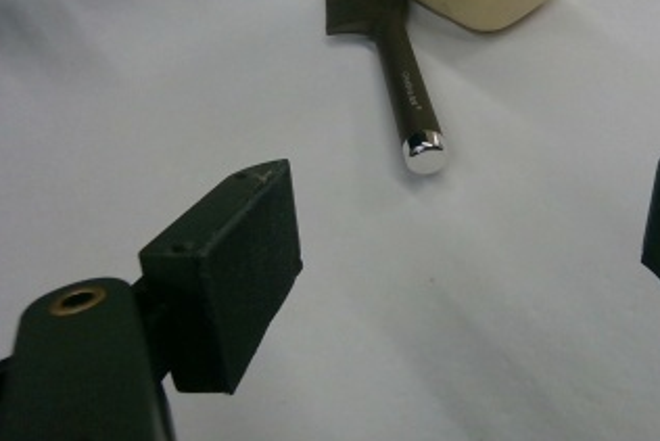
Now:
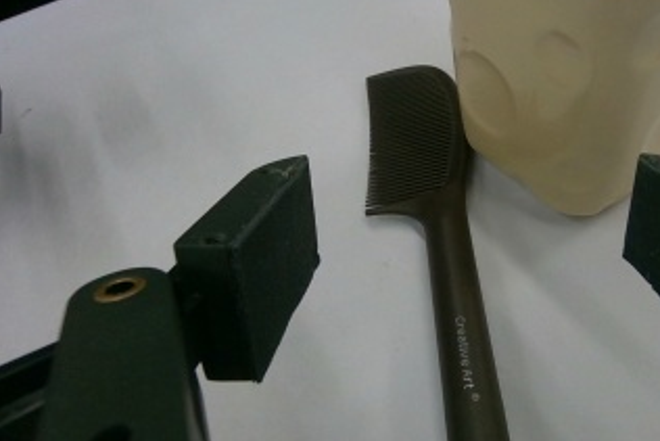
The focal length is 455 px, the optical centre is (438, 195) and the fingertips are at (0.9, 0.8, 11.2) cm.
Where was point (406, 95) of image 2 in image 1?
out of view
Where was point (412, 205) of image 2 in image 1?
[363, 24]
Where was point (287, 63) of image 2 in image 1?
out of view
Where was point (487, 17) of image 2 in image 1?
out of view
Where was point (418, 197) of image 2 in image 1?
[367, 18]
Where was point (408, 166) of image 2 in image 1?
[358, 4]
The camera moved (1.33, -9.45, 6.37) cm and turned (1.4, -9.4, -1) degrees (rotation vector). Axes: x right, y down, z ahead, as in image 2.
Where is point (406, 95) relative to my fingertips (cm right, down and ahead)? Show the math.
Same point in image 1: out of view, so can't triangulate
Estimated depth ≈ 24.9 cm
Right of the camera = (x - centre x) × depth / focal length = (406 - 438) × 24.9 / 455 = -1.8 cm
Down from the camera = (y - centre y) × depth / focal length = (95 - 195) × 24.9 / 455 = -5.5 cm
From the fingertips = (right, down, depth) - fingertips = (-1.8, -5.5, 24.9) - (0.9, 0.8, 11.2) = (-2.7, -6.3, 13.7) cm
Between the fingers? no
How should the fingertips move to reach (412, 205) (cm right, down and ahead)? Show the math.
Same point in image 1: (363, 24)
Lens distortion: small
Corrected for the turn = (363, 24) rotated by (-1.4, 9.4, 1) degrees = (441, 38)
Disparity in y = 38 - 205 = -167 px
Pixels from centre = 38 - 195 = -157 px
Depth = (focal length × move down - pixels from centre × move ahead) / disparity = (455 × (-9.45) - (-157) × 6.37) / (-167) = (-4299.75 - (-1000.09)) / (-167) = -3299.66 / (-167) = 19.8 cm
Right of the camera = (x - centre x) × depth / focal length = (412 - 438) × 19.8 / 455 = -1.1 cm
Down from the camera = (y - centre y) × depth / focal length = (205 - 195) × 19.8 / 455 = 0.4 cm
From the fingertips = (right, down, depth) - fingertips = (-1.1, 0.4, 19.8) - (0.9, 0.8, 11.2) = (-2.0, -0.4, 8.6) cm
Between the fingers? no
